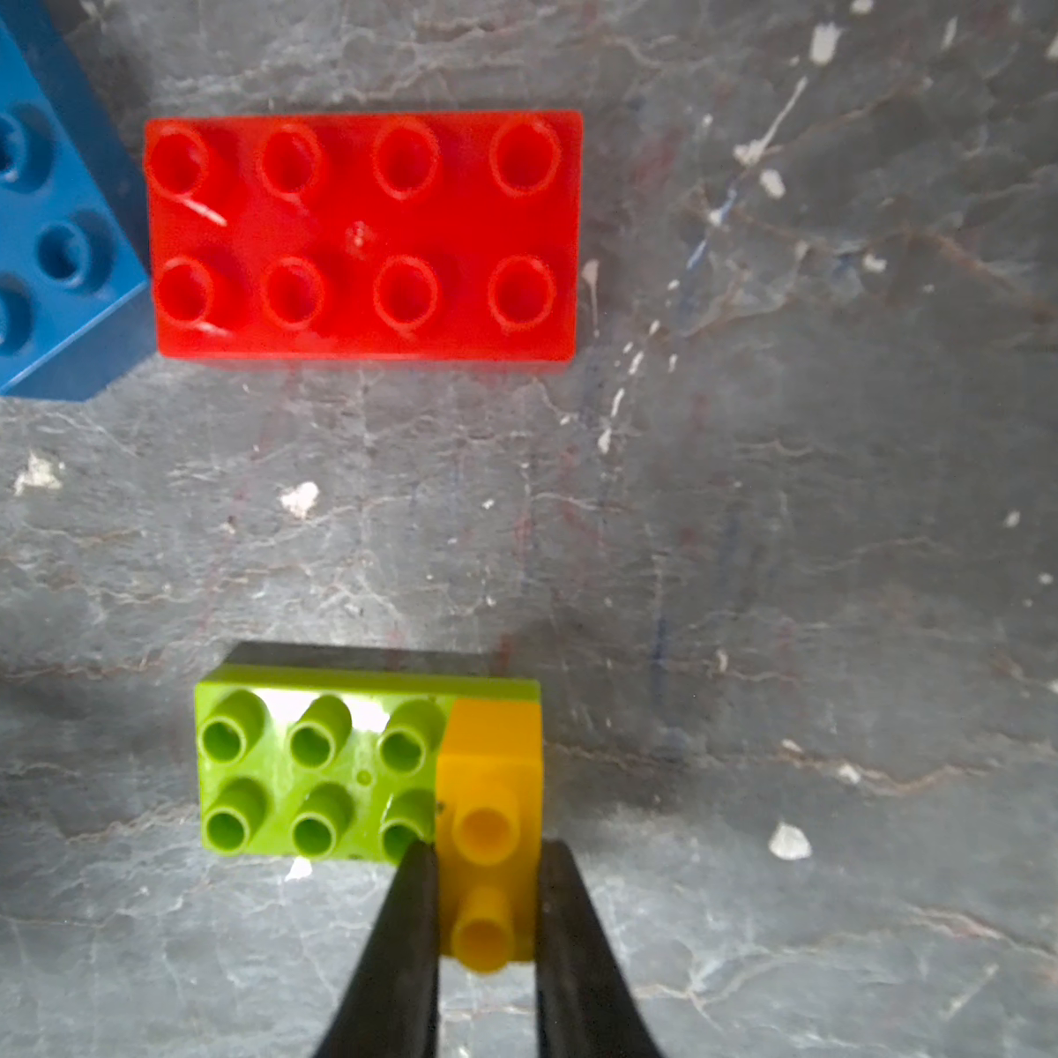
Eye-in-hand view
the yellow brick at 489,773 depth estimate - 8.5 centimetres.
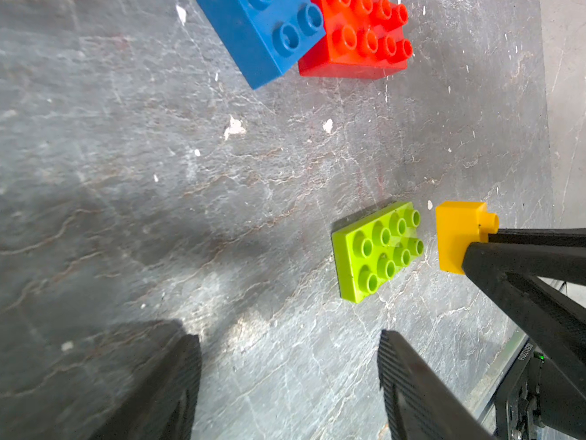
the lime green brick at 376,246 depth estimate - 14.5 centimetres.
